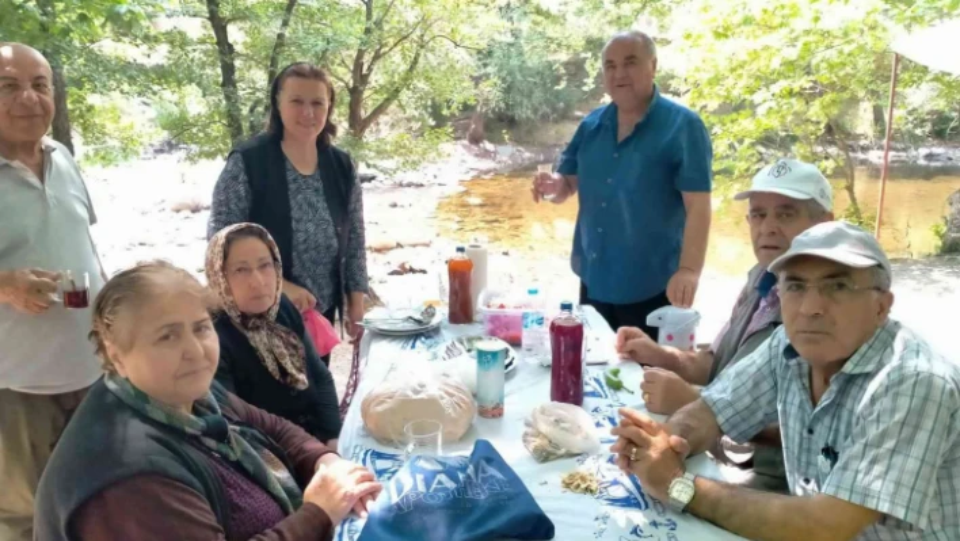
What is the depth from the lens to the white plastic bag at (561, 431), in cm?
155.7
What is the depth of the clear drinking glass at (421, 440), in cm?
140.9
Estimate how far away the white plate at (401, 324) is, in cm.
227.9
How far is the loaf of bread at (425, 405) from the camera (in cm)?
159.7
